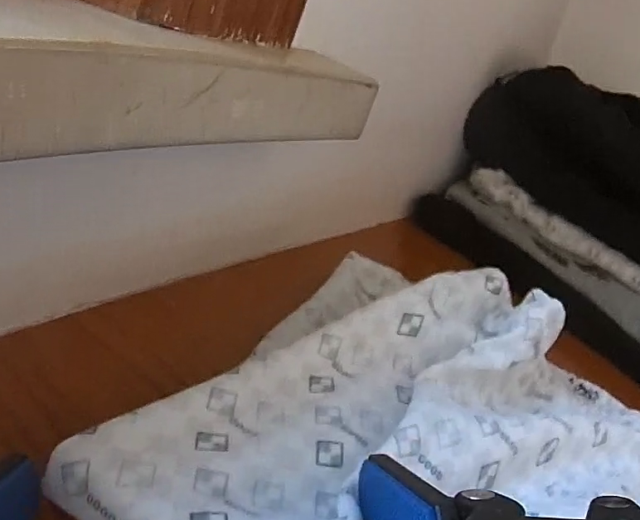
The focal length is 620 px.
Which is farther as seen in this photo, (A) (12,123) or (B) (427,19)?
(B) (427,19)

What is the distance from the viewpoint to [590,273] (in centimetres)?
47.7

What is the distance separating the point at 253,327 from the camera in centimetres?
26.5

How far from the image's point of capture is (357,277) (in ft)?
1.000

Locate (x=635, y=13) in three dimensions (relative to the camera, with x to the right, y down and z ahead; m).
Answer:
(0.387, -0.293, 0.631)

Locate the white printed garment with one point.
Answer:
(269, 461)

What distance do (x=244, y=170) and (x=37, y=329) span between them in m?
0.114

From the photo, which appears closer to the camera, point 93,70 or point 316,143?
point 93,70

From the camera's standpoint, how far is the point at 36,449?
0.158 metres

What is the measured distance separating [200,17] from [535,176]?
38.6cm

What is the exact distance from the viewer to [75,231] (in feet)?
0.658

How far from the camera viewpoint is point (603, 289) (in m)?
0.464

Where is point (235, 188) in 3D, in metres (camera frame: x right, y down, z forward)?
(-0.037, -0.032, 0.272)

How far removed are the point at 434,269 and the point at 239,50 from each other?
27.0 centimetres

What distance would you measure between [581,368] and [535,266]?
10.3 centimetres

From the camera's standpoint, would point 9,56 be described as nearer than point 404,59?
Yes

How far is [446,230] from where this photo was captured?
48.4 cm

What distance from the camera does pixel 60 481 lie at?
0.469 feet
